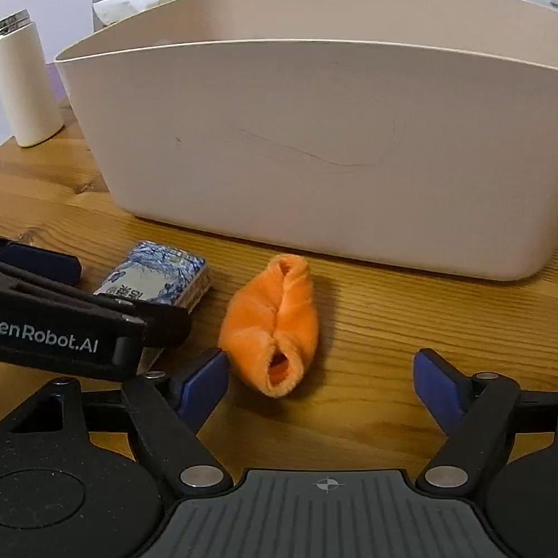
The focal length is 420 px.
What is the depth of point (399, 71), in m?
0.13
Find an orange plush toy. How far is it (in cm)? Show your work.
Location: (269, 327)
Edge pixels: (227, 308), (317, 336)
Apparent size = sqrt((317 - 227)^2 + (336 - 308)^2) = 94 px
Physical size: about 3.9 cm
Depth = focal length * physical size / apparent size = 420 * 3.9 / 94 = 17.4 cm
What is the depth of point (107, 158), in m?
0.21
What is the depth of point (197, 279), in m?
0.19
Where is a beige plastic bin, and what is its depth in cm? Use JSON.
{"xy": [407, 125], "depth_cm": 14.1}
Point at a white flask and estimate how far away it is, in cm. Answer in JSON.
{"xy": [13, 47], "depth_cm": 29.2}
